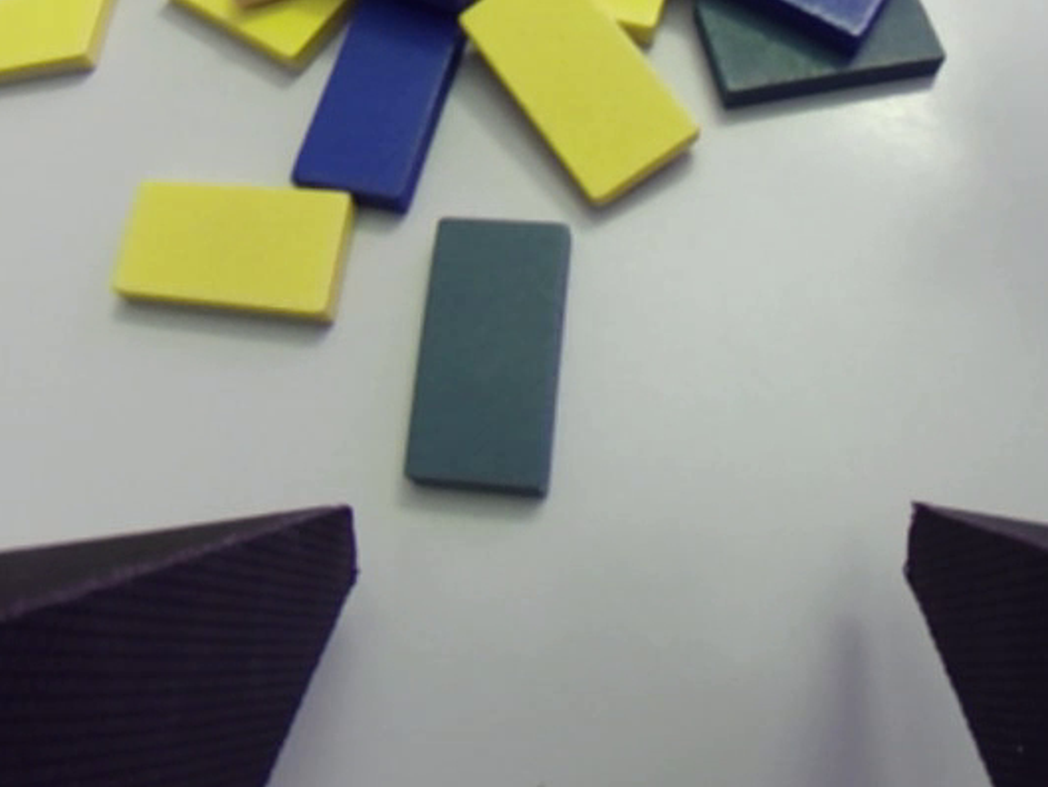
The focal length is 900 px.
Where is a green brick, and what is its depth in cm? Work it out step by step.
Position in the image: (482, 413)
Opposite edges: (475, 489), (502, 221)
Apparent size = sqrt((502 - 475)**2 + (489 - 221)**2) = 269 px
Real size ~ 4.2 cm
Depth = focal length * real size / apparent size = 900 * 4.2 / 269 = 14.1 cm
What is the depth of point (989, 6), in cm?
16.1
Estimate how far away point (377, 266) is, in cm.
14.4
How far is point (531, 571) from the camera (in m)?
0.128
